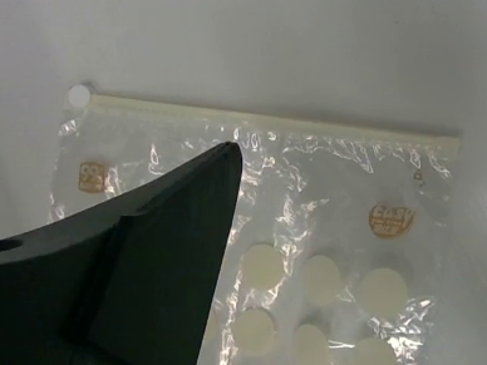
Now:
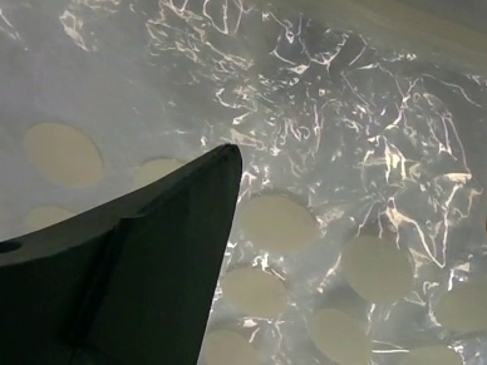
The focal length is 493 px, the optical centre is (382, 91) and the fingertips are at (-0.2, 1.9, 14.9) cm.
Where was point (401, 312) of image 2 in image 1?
[341, 312]
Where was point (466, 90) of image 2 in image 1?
[338, 151]
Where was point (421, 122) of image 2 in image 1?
[320, 173]
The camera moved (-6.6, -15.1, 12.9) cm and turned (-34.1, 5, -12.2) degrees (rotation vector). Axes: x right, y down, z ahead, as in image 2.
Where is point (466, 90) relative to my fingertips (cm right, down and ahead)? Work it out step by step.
Match in image 1: (338, 151)
Lens distortion: small
Without the rotation = (338, 151) rotated by (34.1, -5, 12.2) degrees = (307, -179)
Disparity in y = -179 - 90 = -269 px
Pixels from centre = -179 - 91 = -270 px
Depth = (focal length × move down - pixels from centre × move ahead) / disparity = (493 × (-15.1) - (-270) × 12.9) / (-269) = (-7444.3 - (-3483)) / (-269) = -3961.3 / (-269) = 14.7 cm
Right of the camera = (x - centre x) × depth / focal length = (466 - 382) × 14.7 / 493 = 2.5 cm
Down from the camera = (y - centre y) × depth / focal length = (90 - 91) × 14.7 / 493 = 0.0 cm
From the fingertips = (right, down, depth) - fingertips = (2.5, 0.0, 14.7) - (-0.2, 1.9, 14.9) = (2.7, -1.9, -0.2) cm
Between the fingers? maybe
